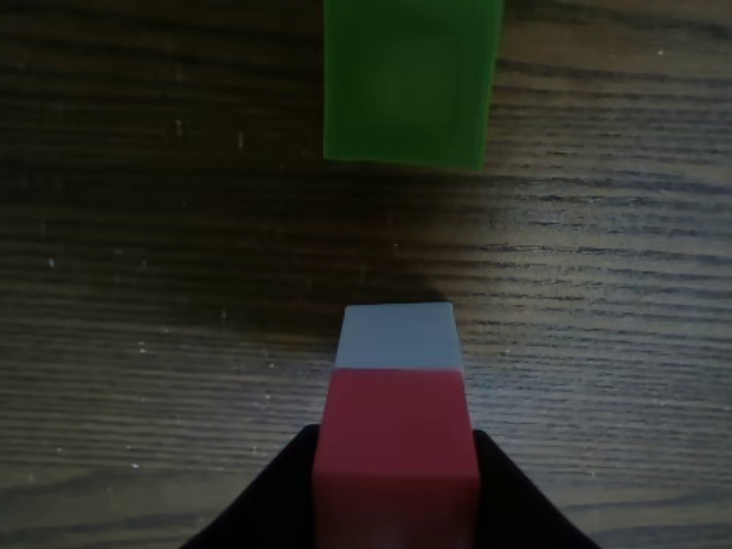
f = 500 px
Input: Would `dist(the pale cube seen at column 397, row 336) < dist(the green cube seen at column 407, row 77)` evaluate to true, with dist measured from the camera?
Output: no
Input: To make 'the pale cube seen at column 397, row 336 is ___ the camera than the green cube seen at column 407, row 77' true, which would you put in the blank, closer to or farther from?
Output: farther from
